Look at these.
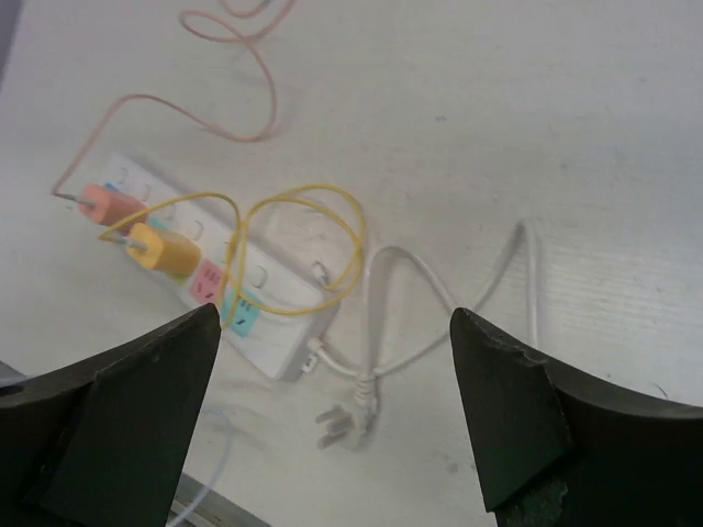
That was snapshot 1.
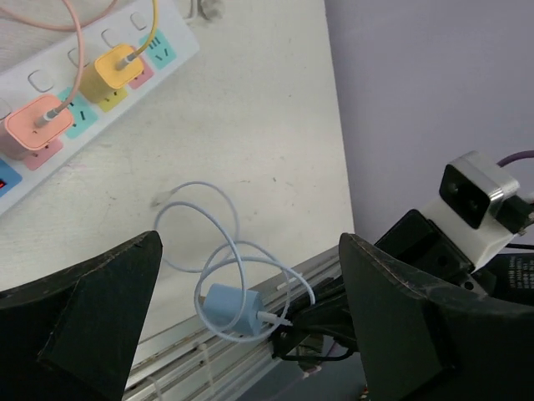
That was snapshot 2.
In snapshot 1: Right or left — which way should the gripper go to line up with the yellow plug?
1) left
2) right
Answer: 1
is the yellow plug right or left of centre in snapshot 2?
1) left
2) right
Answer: 1
